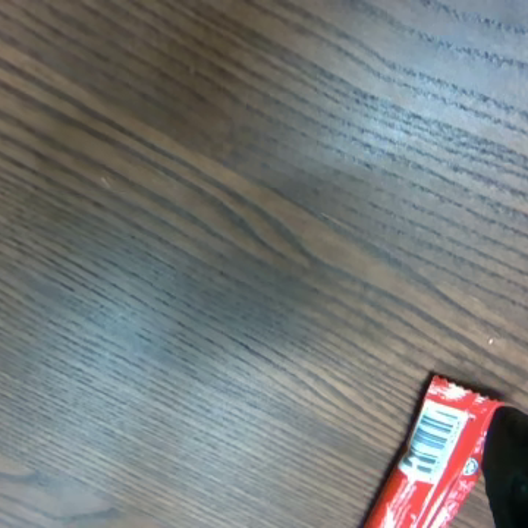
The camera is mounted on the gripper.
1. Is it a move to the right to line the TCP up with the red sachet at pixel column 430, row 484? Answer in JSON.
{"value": true}
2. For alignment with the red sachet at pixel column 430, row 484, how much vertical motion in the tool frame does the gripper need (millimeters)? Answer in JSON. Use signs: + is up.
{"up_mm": -94}
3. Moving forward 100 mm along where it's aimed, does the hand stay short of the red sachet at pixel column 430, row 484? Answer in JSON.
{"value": false}
